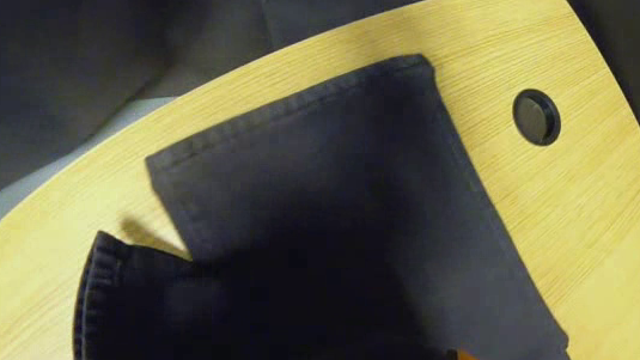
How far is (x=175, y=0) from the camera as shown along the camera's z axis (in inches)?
24.89

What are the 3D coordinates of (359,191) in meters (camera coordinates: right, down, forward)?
(0.027, 0.009, 0.266)

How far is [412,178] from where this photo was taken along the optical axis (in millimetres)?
276

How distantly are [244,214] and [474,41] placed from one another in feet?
0.86

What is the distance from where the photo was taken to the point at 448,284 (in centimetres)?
26.8

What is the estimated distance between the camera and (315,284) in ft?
0.81

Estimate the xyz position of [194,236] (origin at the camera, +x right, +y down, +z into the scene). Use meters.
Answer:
(-0.085, 0.040, 0.243)

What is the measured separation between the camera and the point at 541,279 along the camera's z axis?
0.29 metres

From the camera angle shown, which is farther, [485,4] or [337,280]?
[485,4]

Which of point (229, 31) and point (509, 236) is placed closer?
point (509, 236)

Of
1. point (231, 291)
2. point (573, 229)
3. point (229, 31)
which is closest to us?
point (231, 291)

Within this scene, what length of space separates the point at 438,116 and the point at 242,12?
1.905ft

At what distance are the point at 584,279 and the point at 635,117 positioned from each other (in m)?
0.25

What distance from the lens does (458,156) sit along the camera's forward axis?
286 millimetres

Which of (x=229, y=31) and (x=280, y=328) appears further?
(x=229, y=31)

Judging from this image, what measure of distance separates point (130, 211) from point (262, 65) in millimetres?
148

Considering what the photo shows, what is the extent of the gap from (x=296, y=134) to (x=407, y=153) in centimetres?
8.4

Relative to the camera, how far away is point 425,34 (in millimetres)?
302

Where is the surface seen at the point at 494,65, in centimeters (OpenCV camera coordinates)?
(15.5, -12.4, 31.3)

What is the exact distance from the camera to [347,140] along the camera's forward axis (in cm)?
27.0

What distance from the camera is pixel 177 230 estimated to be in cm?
24.3

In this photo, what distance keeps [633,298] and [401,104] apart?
36.4 centimetres

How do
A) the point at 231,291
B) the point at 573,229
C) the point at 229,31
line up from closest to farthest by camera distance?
the point at 231,291 → the point at 573,229 → the point at 229,31
